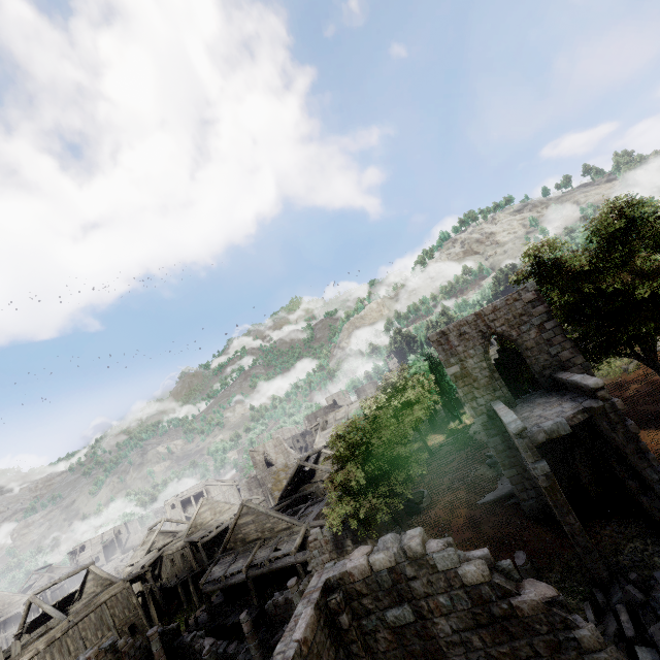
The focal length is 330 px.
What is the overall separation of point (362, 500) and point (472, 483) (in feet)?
28.8

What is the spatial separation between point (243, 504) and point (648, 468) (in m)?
24.8

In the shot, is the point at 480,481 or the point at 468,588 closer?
the point at 468,588

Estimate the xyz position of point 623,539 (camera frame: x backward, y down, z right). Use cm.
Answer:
(-1312, 835, 1167)

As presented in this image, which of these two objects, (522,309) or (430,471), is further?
(430,471)

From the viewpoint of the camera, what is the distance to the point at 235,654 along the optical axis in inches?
804

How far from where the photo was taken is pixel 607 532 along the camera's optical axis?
13703mm

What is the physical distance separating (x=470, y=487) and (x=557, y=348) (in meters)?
10.4

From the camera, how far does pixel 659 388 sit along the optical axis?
20.7 m

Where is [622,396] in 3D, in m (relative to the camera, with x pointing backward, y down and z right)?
(-22.30, 4.49, 19.75)

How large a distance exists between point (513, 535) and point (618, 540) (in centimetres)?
412

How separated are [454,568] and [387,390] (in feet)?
73.4

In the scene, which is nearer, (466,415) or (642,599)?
(642,599)

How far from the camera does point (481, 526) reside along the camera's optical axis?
1744 centimetres

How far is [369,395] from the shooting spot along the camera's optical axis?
150 feet

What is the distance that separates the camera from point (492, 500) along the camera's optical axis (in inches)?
748

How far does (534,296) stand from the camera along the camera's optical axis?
1709 centimetres

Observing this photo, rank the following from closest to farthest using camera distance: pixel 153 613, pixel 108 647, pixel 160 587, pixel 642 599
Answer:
pixel 642 599 < pixel 108 647 < pixel 153 613 < pixel 160 587

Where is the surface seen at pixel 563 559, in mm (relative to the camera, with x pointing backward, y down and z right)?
(-13648, 9490, 9661)

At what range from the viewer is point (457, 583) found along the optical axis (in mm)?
7832

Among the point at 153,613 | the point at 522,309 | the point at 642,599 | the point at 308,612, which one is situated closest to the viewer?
the point at 308,612

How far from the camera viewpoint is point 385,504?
1758 cm

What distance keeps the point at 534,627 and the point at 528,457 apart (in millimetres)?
5513
